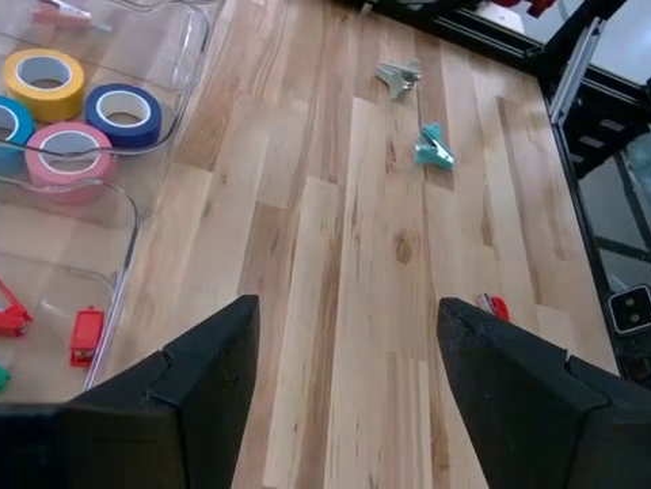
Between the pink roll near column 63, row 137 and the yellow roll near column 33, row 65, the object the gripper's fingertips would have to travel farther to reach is the yellow roll.
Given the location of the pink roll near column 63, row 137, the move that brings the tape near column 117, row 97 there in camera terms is 1.1 inches to the left, 1.8 inches down and 1.4 inches back.
